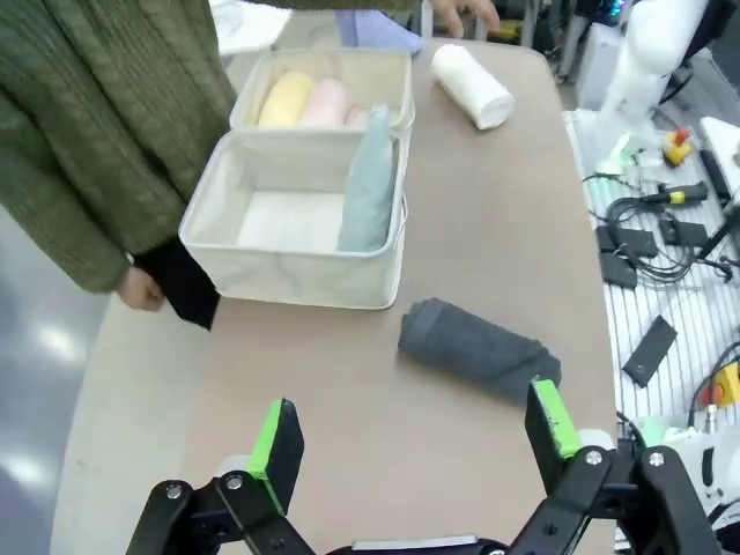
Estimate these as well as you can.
true distance the surface at (493, 318) to the surface at (271, 360): 319 mm.
camera depth of the surface at (209, 108): 642 mm.
proximity winner the surface at (271, 360) vs the surface at (36, 390): The surface at (271, 360).
line length the surface at (374, 138) to the surface at (324, 363): 306 mm.
distance camera to the surface at (324, 363): 564 mm.
the surface at (493, 318) depth (from camera): 578 mm.
depth reading for the surface at (374, 138): 513 mm.
